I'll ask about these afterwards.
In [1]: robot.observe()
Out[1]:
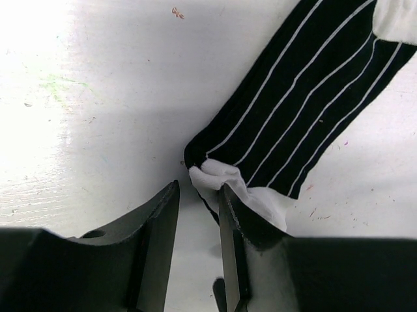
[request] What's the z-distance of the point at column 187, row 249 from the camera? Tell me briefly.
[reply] 6.9 inches, roughly.
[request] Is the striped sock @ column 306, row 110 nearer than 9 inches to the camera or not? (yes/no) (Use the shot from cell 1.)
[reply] yes
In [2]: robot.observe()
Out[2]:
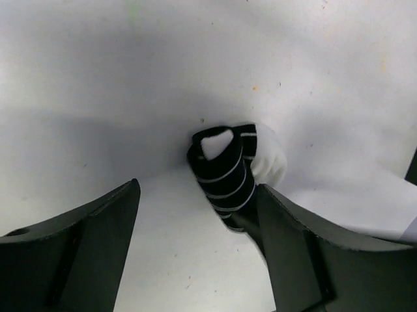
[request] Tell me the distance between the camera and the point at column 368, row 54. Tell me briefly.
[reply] Maybe 8.3 inches.
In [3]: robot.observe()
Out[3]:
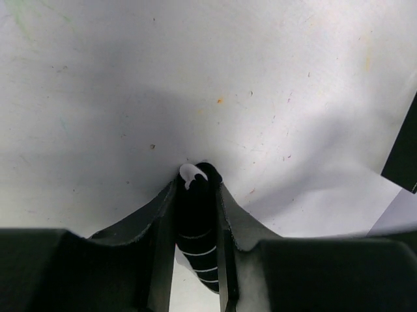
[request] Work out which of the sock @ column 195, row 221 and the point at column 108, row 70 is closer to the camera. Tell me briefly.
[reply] Pretty sure it's the point at column 108, row 70.
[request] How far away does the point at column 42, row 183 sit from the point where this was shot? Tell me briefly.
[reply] 4.2 inches.
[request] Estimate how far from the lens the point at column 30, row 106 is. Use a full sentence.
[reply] The camera is 3.6 inches from the point at column 30, row 106.
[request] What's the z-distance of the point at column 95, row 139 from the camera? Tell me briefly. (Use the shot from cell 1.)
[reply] Roughly 4.9 inches.
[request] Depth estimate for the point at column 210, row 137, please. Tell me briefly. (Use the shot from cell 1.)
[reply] Maybe 5.6 inches.
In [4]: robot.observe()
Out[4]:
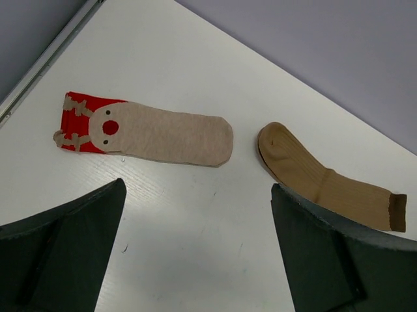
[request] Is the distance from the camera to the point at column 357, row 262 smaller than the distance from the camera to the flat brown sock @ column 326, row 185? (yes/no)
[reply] yes
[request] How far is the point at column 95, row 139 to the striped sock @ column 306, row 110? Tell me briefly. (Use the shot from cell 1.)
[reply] Around 4.8 inches, point to point.
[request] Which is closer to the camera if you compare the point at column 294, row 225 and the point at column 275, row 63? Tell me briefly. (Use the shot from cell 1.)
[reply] The point at column 275, row 63 is closest.
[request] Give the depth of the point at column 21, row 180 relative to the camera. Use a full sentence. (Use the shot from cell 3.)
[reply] The camera is 4.0 inches from the point at column 21, row 180.
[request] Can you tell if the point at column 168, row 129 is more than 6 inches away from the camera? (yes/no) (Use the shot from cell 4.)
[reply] yes
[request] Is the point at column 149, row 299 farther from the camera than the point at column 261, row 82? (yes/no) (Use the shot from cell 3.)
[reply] no
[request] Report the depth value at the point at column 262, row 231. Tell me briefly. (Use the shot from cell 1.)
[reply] The point at column 262, row 231 sits about 3.1 inches away.
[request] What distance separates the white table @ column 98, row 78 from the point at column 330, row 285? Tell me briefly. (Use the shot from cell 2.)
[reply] Looks like 5.0 inches.
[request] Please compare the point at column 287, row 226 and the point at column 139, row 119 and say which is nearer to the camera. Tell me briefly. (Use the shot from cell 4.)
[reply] Should be the point at column 287, row 226.
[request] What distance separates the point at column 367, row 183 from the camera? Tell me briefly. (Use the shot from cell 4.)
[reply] Close to 18.1 inches.
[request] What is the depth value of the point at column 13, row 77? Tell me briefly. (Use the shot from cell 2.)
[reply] Its depth is about 4.4 inches.
